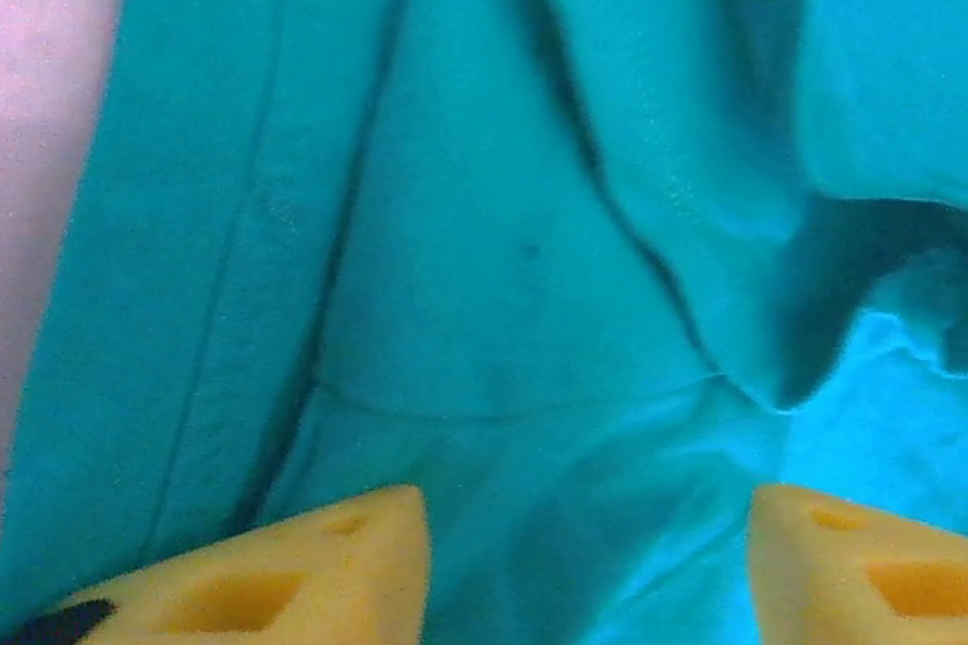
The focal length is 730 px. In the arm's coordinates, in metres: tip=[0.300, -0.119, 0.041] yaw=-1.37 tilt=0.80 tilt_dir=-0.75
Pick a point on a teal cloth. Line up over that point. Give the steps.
Teal cloth: pixel (585, 175)
Going straight down, the gripper lands at: (523, 492)
Gap right in the image ≈ 0.011 m
Gap up in the image ≈ 0.047 m
Image right, in the arm's axes = (cos(yaw), sin(yaw)) = (cos(-1.37), sin(-1.37)) = (0.199, -0.980)
Image up, in the arm's axes = (-sin(yaw), cos(yaw)) = (0.980, 0.199)
Move = gap right × image right + gap up × image up = 0.011 × (0.199, -0.980) + 0.047 × (0.980, 0.199) = (0.048, -0.001) m
Goal = tip + move = (0.300, -0.119) + (0.048, -0.001) = (0.348, -0.120) m
Distance to move = √(0.048² + (-0.001)²) = 0.048 m
Lined up already (within 0.02 m)? 0.048 ≥ 0.02, so no
